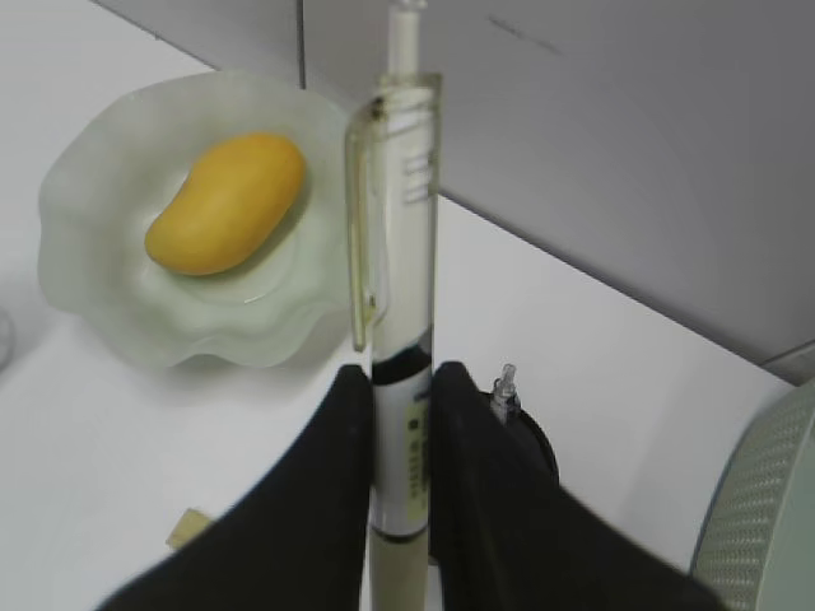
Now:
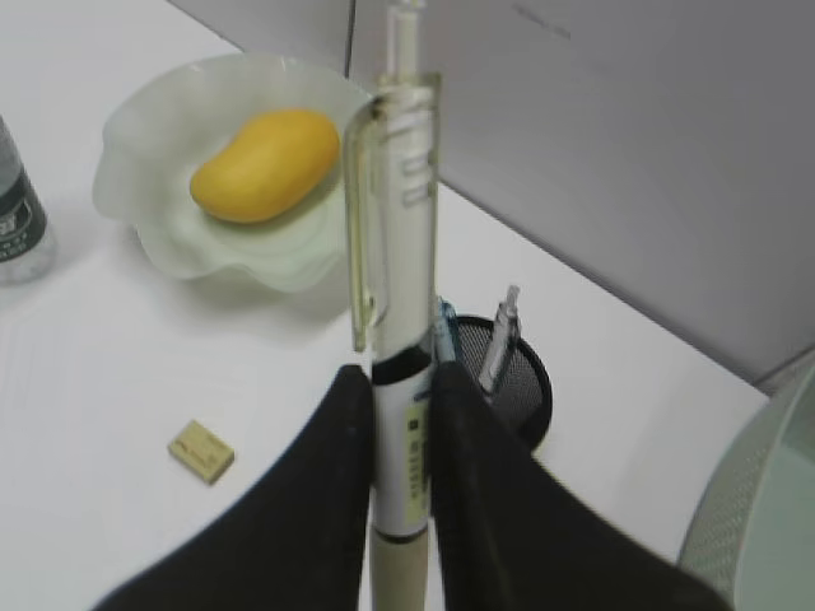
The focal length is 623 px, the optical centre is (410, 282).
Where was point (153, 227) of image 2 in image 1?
[110, 303]
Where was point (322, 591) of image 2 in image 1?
on the gripper
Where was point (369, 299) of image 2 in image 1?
moved
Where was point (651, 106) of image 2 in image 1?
[647, 123]
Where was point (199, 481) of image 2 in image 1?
hidden
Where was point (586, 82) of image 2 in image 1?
[572, 96]
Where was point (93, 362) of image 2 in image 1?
[74, 460]
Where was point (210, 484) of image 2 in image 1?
hidden
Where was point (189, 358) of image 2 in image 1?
[173, 441]
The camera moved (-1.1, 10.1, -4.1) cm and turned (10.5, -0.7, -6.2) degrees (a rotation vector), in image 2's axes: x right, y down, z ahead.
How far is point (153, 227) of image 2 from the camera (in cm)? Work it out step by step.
Match in image 1: (110, 303)
Lens distortion: small
Without the rotation = (110, 303) rotated by (-10.5, 0.7, 6.2) degrees = (107, 386)
Parallax in y = 386 - 227 = 159 px
Pixels from centre = 386 - 282 = 104 px
Depth = (focal length · move down - pixels from centre · move ahead) / parallax = (623 · 10.1 - 104 · (-4.1)) / 159 = (6292.3 - (-426.4)) / 159 = 6718.7 / 159 = 42.3 cm
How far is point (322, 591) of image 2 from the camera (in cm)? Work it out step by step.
Match in image 1: it moves with the camera, so can't triangulate
Depth by eye ≈ 5.8 cm
